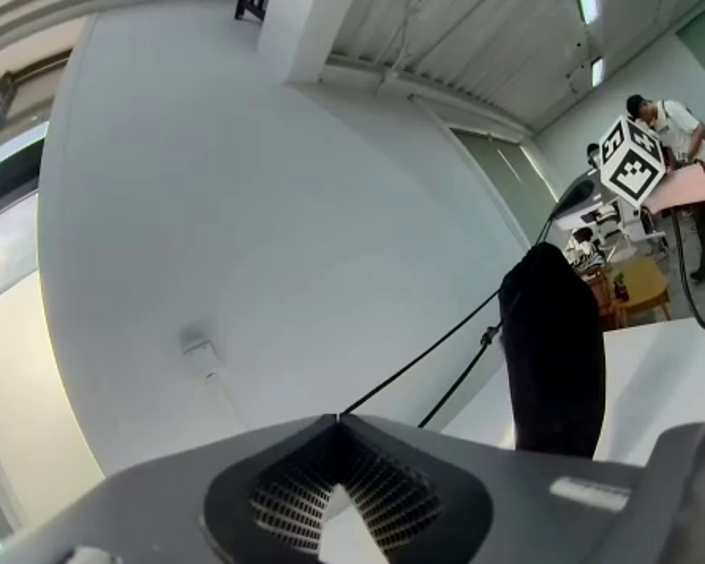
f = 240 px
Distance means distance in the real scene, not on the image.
distance from the spot at pixel [424, 124] to the spot at pixel [185, 119] = 159.7cm
distance from the spot at pixel [351, 112] to the spot at pixel [247, 169] = 80.7cm
distance from the spot at pixel [313, 117] to the spot at pixel [160, 251] = 95.7cm
the spot at pixel [247, 169]/the spot at pixel [424, 124] farther from lens = the spot at pixel [424, 124]
